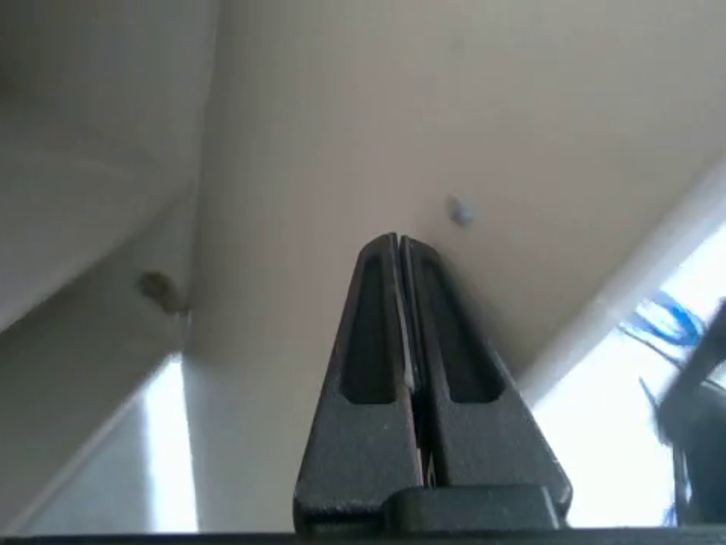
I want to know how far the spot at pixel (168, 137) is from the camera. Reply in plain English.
From where the picture was taken, the spot at pixel (168, 137) is about 460 mm away.
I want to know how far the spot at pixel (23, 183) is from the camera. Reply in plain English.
From where the picture was taken, the spot at pixel (23, 183) is about 407 mm away.
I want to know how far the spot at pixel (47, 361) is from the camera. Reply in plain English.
From where the picture was taken, the spot at pixel (47, 361) is about 579 mm away.
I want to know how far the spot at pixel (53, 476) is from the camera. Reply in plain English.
From where the picture was taken, the spot at pixel (53, 476) is about 506 mm away.
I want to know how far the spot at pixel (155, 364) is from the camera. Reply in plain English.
From where the picture was taken, the spot at pixel (155, 364) is about 636 mm away.
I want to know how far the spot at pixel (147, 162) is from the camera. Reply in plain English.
From where the picture was taken, the spot at pixel (147, 162) is about 479 mm away.
